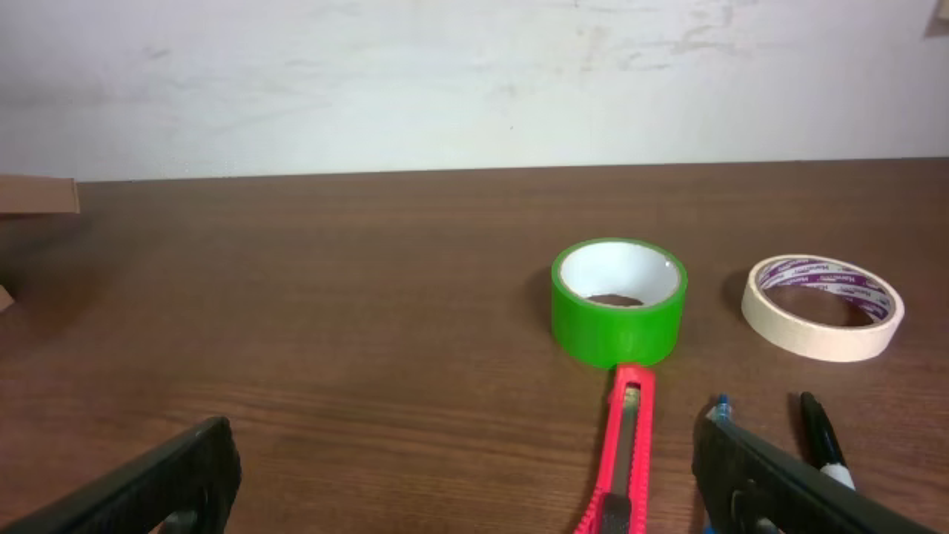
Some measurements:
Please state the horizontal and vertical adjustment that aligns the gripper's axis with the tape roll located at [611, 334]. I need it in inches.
Move the gripper 3.5 in right and 3.8 in down.
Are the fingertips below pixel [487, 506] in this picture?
No.
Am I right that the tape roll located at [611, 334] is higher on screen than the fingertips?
Yes.
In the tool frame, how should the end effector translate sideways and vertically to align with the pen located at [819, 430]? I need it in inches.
The sideways and vertical offset from the gripper's axis to the pen located at [819, 430] is 7.5 in right and 4.7 in down.
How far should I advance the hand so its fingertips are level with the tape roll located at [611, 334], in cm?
19.0 cm from the fingertips.
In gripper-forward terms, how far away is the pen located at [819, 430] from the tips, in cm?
Approximately 12.9 cm.
